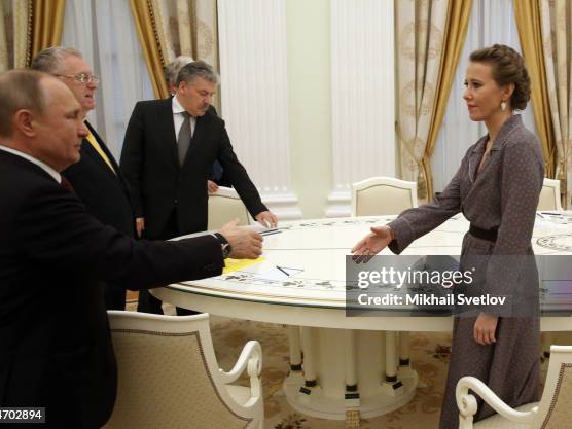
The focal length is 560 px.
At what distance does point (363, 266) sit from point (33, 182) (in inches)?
52.4

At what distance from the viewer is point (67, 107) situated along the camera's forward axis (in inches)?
47.0

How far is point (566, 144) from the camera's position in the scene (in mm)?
4725

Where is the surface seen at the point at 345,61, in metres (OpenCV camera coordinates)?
(0.48, -1.25, 4.54)

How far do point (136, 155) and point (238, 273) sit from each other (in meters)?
1.00

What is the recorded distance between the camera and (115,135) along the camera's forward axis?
4.61m

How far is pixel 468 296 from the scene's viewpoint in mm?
1671

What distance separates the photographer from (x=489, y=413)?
1.58 metres

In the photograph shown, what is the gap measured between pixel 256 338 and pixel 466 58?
9.84 ft

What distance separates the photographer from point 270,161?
4571 mm

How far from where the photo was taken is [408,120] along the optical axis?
469cm

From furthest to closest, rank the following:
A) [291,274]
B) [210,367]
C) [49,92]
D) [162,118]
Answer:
[162,118] > [291,274] > [210,367] > [49,92]

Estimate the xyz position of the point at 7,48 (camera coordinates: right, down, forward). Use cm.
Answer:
(-210, -125, 424)

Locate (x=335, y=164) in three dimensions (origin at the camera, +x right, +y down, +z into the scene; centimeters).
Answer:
(42, -42, 465)

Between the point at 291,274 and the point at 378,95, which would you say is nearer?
the point at 291,274

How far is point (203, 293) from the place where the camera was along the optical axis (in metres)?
1.95

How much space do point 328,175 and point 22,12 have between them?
2.65 m

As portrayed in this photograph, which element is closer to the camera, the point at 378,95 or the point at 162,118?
the point at 162,118

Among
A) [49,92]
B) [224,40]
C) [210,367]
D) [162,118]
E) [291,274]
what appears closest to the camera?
[49,92]

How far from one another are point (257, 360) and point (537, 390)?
82 centimetres

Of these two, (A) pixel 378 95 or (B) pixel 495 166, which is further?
(A) pixel 378 95

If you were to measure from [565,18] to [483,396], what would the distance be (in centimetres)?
420

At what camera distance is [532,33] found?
15.0 feet
